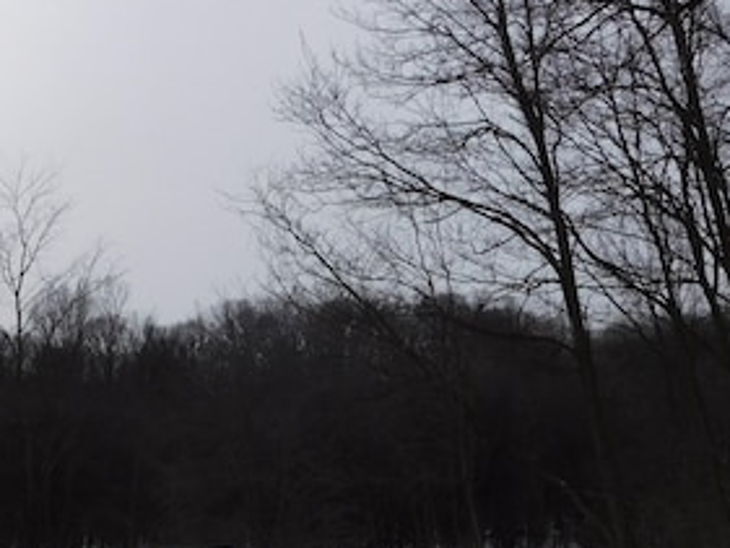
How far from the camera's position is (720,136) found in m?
12.9

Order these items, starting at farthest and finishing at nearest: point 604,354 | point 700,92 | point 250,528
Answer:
point 250,528
point 604,354
point 700,92

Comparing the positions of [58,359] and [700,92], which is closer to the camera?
[700,92]

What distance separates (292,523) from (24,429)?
11.0 m

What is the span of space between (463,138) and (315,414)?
33632mm

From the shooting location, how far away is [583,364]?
46.4ft

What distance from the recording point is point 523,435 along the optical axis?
52021 mm

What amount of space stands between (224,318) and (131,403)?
39.4 ft

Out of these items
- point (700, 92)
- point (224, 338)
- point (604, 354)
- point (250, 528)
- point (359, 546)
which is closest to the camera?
point (700, 92)

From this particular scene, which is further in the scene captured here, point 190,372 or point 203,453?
point 190,372

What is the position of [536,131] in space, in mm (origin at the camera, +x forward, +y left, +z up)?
(13888, -2101, 1769)

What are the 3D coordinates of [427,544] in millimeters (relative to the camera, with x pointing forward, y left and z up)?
(47129, -2690, -11884)

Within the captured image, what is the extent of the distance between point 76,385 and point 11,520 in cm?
663

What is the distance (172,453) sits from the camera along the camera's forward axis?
47.0 metres

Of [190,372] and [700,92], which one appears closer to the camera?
[700,92]

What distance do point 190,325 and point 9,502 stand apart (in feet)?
97.8

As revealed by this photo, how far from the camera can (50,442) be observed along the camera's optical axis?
4000 cm

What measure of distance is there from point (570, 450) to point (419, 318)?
1537 inches

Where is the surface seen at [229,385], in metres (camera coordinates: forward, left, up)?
(44.91, 5.74, -4.74)

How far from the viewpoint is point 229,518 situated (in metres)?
40.8

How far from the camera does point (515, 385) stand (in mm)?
53896

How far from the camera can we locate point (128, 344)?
215 ft

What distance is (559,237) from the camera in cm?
1425
